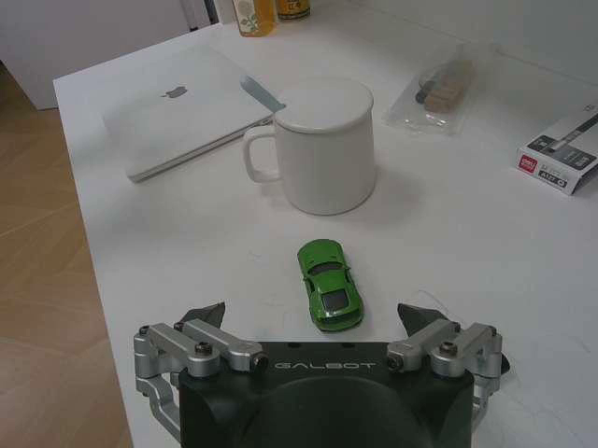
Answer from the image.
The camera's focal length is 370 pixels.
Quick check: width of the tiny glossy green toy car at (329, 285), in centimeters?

~4 cm.

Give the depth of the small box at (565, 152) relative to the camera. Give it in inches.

~13 in.

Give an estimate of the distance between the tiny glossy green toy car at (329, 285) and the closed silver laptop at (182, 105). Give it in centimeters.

~37 cm.

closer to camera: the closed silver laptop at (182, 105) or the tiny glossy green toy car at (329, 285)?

The tiny glossy green toy car.

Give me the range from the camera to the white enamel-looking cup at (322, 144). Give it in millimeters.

~289 mm.

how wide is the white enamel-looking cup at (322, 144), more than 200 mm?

No.

